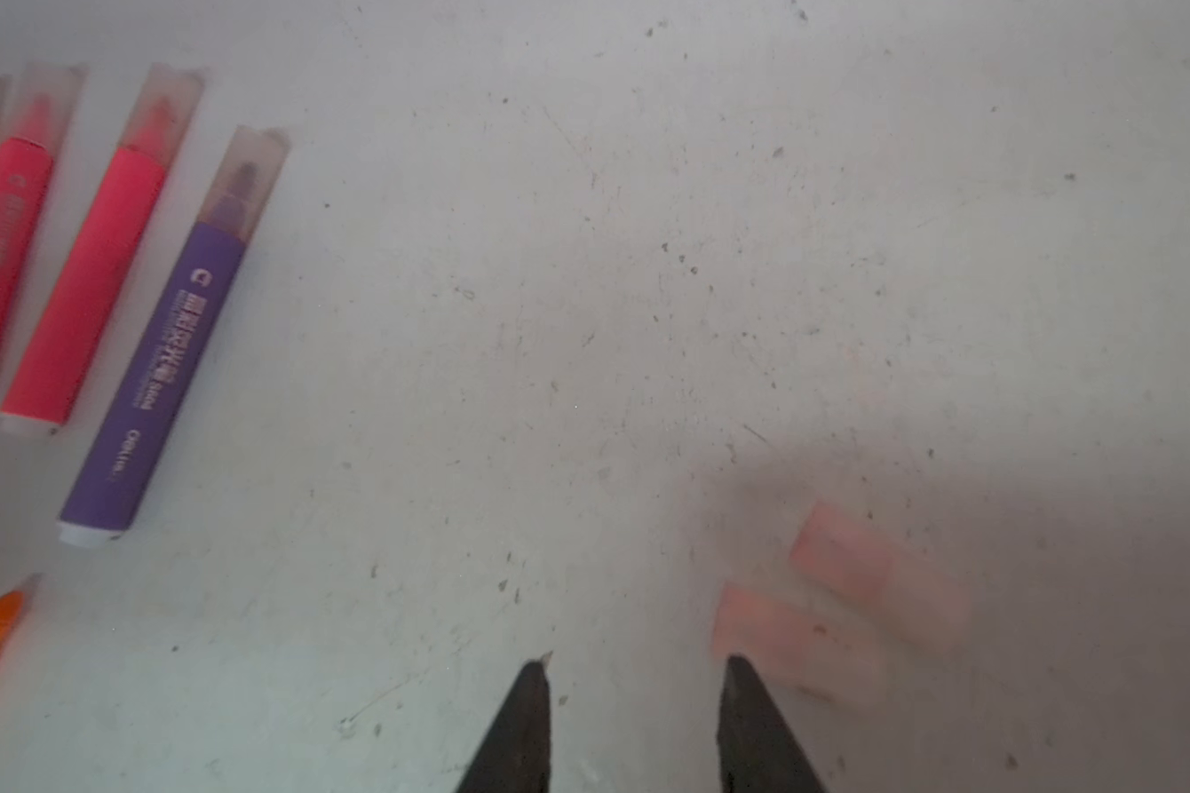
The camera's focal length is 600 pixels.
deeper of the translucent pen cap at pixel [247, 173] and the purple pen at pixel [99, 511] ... The translucent pen cap.
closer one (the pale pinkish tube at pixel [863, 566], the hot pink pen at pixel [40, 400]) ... The pale pinkish tube.
